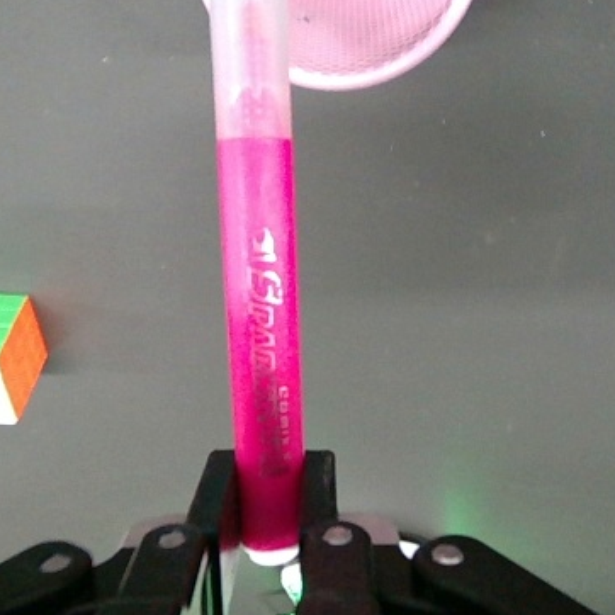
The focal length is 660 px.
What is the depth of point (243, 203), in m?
0.133
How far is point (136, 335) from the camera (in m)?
0.451
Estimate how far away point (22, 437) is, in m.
0.531
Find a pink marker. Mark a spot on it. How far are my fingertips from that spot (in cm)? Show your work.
Where the fingertips would meet: at (273, 517), depth ≈ 16.4 cm
Pink marker: at (253, 135), depth ≈ 13.0 cm
Forward = object depth − fingertip depth = 13.0 − 16.4 = -3.4 cm
Right of the fingertips ≈ -0.2 cm
Down from the fingertips ≈ -8.9 cm
Total distance = √(forward² + right² + down²) = √((-3.4)² + (-0.2)² + (-8.9)²) = 9.5 cm
